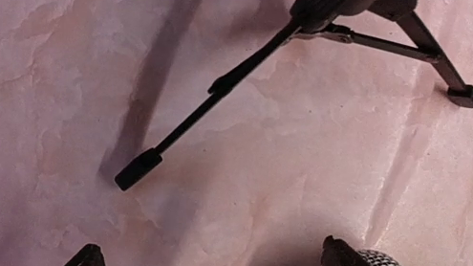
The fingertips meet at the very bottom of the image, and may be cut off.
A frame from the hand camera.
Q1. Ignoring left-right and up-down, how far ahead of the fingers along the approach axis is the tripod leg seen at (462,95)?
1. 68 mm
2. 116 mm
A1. 1. 68 mm

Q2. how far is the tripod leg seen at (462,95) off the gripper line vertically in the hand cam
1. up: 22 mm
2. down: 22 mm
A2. 1. up: 22 mm

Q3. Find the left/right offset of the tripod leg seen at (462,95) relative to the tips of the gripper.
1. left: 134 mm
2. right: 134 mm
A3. 2. right: 134 mm

